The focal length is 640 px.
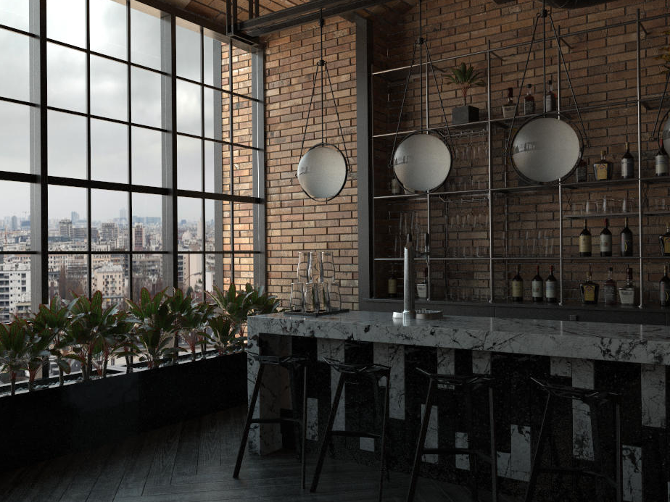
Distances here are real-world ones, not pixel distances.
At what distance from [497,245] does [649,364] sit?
106 inches

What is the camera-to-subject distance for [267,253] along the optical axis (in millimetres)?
6636

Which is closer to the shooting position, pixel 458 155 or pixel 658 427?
pixel 658 427

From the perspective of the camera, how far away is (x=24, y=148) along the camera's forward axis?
15.0ft

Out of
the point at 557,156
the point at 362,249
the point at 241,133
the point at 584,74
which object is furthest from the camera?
the point at 241,133

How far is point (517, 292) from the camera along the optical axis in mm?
5328

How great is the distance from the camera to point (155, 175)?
5561 mm

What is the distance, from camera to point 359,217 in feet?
19.7

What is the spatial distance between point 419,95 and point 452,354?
10.7ft

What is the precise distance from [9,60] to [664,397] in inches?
180

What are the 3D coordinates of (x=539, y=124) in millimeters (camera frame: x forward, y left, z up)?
(3350, -1059, 655)

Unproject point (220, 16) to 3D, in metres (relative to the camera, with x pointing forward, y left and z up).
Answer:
(6.04, 1.08, 2.21)

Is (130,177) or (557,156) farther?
(130,177)

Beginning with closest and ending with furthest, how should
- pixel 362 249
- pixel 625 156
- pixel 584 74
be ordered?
pixel 625 156
pixel 584 74
pixel 362 249

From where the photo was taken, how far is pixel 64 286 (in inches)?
190

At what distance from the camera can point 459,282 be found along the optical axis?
5.87m

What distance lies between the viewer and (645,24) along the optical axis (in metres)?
5.00

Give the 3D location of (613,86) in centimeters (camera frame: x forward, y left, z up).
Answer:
(513, -221, 131)

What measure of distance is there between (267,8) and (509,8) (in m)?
2.26

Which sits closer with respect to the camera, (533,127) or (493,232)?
(533,127)

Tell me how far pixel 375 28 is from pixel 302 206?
1839mm

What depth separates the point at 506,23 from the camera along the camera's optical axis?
5638mm

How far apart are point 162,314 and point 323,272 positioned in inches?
58.8
